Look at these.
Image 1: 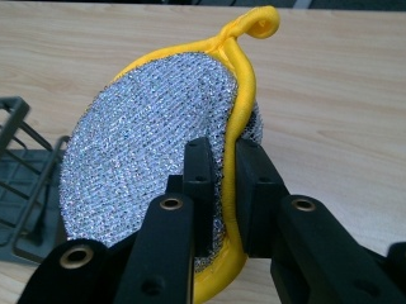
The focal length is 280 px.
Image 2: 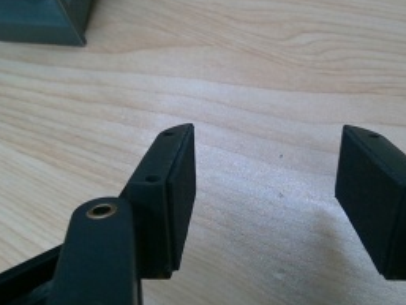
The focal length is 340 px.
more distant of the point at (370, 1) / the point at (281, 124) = The point at (370, 1).
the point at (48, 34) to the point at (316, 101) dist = 14 cm.
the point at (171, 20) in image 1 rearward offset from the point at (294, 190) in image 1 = 16 cm.
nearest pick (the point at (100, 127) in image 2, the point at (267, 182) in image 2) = The point at (267, 182) in image 2.
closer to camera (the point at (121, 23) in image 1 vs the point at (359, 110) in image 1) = The point at (359, 110) in image 1.
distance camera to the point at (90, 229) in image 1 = 11 cm.
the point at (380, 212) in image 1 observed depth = 19 cm.
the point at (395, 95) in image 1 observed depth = 24 cm.
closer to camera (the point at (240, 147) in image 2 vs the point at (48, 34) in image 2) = The point at (240, 147) in image 2.
